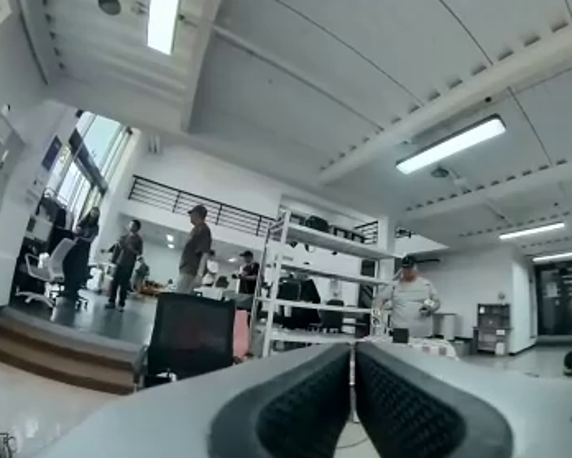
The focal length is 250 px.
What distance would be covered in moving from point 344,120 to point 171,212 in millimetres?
6441

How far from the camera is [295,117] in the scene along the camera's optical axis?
251.9cm

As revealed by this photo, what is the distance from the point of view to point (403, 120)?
6.892ft

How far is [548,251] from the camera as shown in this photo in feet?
12.339

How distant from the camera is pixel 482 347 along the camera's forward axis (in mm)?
4361

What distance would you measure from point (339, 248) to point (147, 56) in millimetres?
3136

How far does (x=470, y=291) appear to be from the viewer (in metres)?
4.833

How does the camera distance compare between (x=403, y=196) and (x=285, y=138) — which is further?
(x=403, y=196)

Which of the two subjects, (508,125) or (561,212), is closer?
(508,125)

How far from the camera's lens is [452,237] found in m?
4.614

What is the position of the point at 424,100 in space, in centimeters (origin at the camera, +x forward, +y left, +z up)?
(183.7, -121.3, 118.4)

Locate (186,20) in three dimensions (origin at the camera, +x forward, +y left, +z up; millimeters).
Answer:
(1615, 880, 1618)

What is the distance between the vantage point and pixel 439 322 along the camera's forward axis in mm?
5412

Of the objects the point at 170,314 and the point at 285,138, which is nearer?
the point at 170,314

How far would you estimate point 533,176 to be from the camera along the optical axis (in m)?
2.190

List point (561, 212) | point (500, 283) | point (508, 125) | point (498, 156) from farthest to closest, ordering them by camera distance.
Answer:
point (500, 283) → point (561, 212) → point (498, 156) → point (508, 125)

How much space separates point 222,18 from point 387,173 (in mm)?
2636

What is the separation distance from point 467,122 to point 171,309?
2.935 metres

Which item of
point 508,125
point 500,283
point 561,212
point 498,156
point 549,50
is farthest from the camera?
point 500,283

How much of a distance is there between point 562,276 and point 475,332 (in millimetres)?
2685

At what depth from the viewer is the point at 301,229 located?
9.189ft

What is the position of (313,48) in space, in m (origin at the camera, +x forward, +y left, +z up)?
(1.669, -0.150, 1.414)

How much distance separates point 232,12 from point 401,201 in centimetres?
357.6
